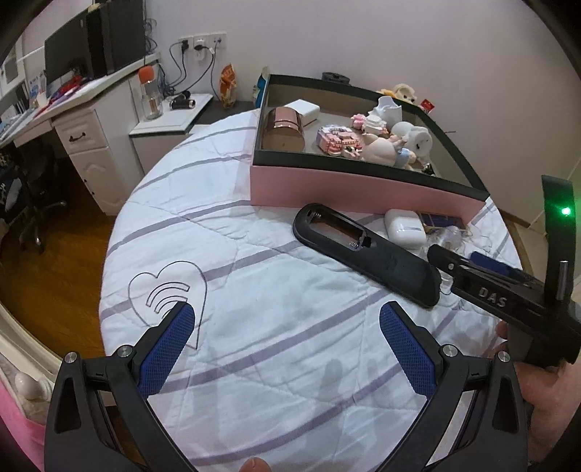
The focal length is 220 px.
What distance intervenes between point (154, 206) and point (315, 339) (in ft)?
0.602

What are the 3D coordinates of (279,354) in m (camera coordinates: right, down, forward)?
(-0.004, 0.077, 0.135)

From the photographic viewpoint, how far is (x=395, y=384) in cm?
12.5

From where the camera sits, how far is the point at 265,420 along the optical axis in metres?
0.107

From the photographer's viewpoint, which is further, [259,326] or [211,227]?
[211,227]

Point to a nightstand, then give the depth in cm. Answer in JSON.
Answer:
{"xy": [174, 116], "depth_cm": 79.7}

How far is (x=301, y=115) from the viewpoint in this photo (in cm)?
27.0

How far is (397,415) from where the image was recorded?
0.110 m

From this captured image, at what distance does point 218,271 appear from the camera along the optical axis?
16.2cm

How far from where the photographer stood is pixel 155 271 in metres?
0.153

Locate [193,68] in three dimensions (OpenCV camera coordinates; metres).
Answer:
(-0.463, -0.862, 0.817)

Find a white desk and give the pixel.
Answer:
(83, 120)

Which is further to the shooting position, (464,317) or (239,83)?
(239,83)

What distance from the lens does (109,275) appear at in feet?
0.480

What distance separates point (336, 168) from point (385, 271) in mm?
93

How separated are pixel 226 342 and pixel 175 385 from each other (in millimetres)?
49

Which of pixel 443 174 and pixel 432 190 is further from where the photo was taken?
pixel 443 174

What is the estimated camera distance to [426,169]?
260 millimetres

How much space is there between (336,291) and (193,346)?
112 mm

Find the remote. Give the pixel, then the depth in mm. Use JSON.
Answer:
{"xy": [381, 261], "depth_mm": 174}
